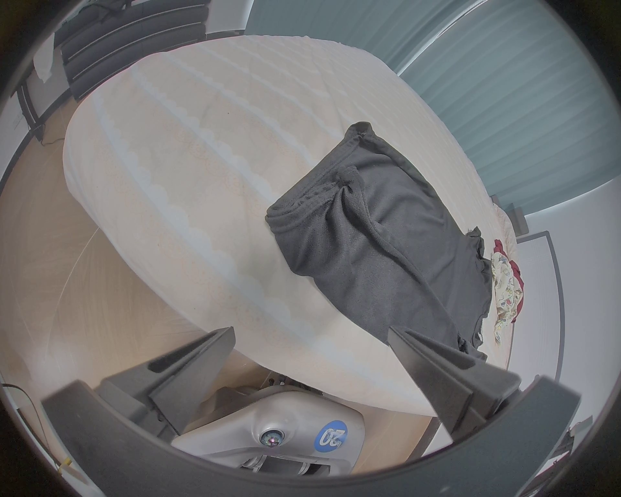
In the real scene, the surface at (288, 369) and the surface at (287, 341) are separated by 34 millimetres, point to point.
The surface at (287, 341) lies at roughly 135 millimetres from the camera.
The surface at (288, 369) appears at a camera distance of 139 millimetres.
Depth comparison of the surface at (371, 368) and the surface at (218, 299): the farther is the surface at (371, 368).
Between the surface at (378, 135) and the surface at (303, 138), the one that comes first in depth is the surface at (303, 138).
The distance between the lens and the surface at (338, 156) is 199 millimetres.
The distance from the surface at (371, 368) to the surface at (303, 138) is 288 millimetres.
